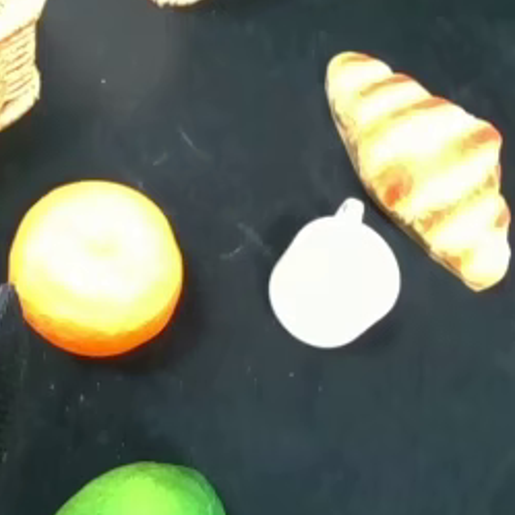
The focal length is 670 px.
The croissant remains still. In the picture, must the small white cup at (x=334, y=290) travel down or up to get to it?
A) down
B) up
B) up
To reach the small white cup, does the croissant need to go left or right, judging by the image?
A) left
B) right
A) left
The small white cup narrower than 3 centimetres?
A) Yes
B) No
B) No
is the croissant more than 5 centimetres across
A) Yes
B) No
A) Yes
